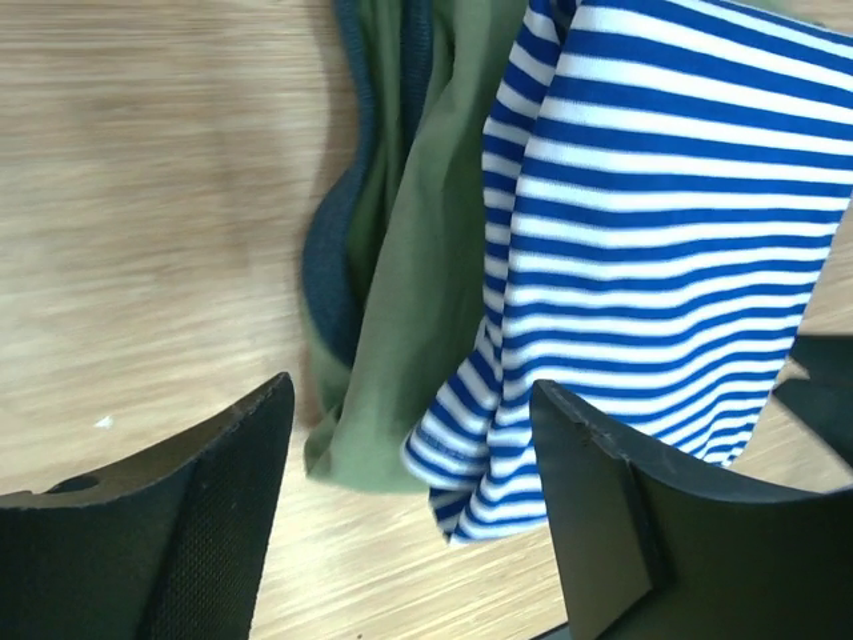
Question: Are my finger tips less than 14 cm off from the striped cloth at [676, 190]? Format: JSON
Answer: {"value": true}

